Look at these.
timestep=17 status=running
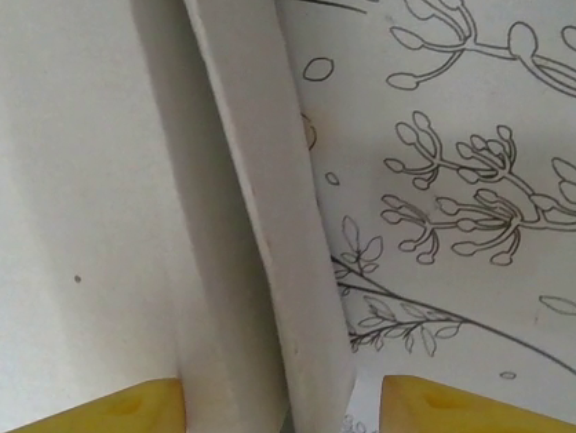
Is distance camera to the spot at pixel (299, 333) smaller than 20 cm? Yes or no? Yes.
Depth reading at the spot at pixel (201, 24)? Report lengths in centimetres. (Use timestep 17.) About 8.3 cm.
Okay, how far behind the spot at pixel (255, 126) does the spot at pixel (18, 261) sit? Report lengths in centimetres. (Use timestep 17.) About 2.6 cm.
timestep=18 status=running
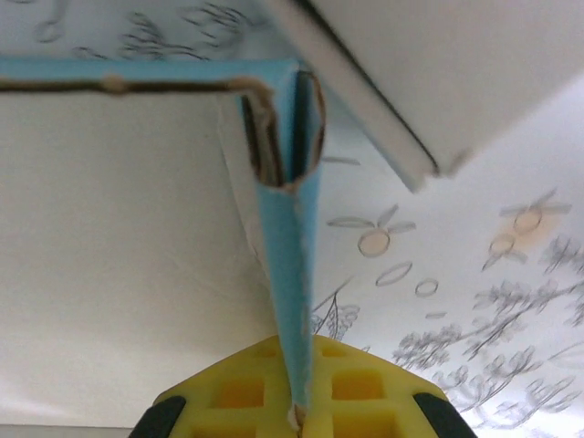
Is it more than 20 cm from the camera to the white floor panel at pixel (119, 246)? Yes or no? No.
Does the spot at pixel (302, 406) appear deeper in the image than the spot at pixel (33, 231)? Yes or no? No.
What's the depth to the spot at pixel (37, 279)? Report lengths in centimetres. About 10.3 cm.
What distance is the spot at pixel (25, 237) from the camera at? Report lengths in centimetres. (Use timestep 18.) About 9.6 cm.
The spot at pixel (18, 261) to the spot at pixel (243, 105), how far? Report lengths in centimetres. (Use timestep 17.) About 6.8 cm.
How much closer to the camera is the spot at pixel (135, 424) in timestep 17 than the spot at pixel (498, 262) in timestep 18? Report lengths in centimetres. 2.4 cm.
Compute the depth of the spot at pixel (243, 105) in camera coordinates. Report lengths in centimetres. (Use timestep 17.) About 9.4 cm.
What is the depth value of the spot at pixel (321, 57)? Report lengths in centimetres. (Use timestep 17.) About 9.9 cm.
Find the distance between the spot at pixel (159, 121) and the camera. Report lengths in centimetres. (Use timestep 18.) About 8.1 cm.
